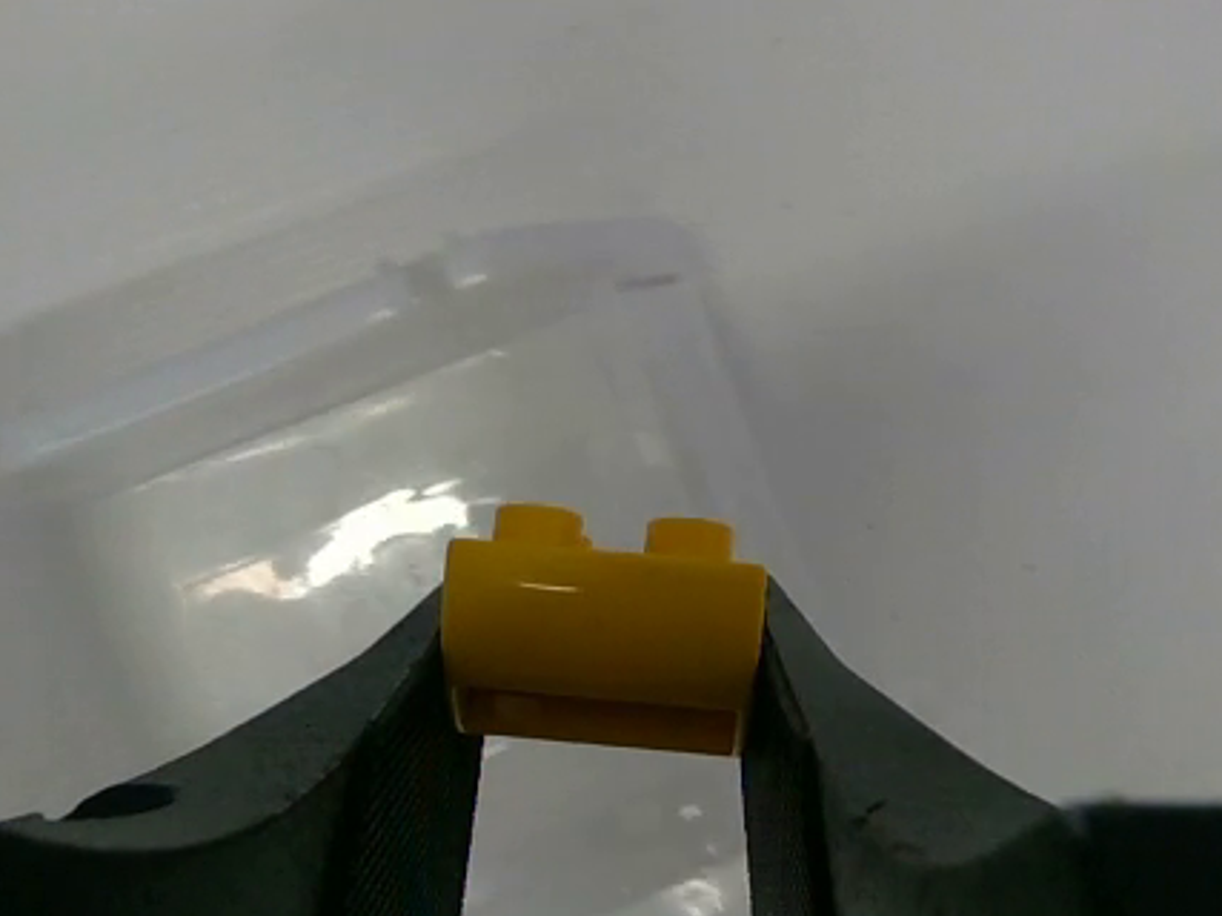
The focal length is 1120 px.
From this photo, how wide is the yellow curved lego at (576, 642)? Use centimeters. Number only. -> 2
Actual length of the yellow curved lego at (576, 642), please. Use centimeters. Number only. -> 3
